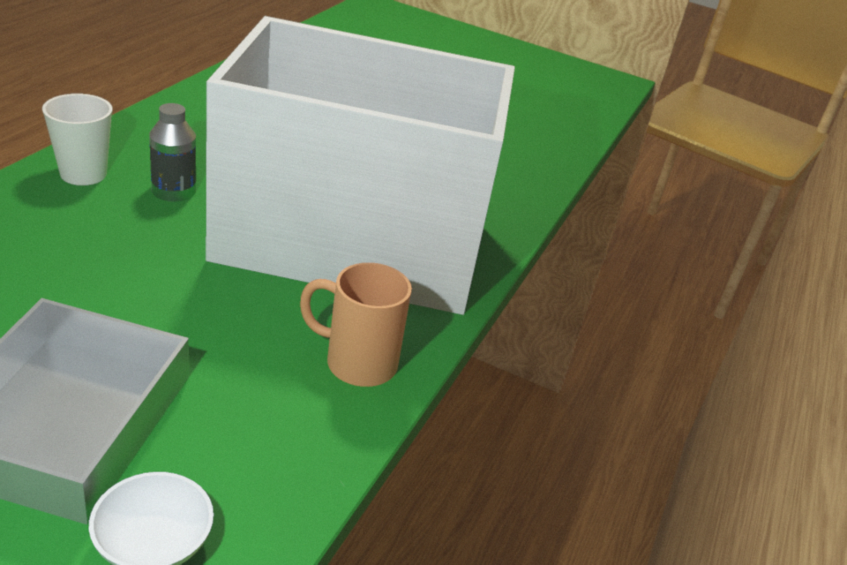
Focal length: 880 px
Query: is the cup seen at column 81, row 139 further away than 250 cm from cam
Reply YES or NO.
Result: NO
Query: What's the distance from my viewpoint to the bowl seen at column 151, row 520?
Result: about 71.1 cm
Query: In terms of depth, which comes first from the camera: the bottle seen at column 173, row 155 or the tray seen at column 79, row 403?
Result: the tray
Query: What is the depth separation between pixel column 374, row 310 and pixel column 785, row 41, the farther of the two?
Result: about 162.9 cm
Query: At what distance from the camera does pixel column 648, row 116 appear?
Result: about 169.9 cm
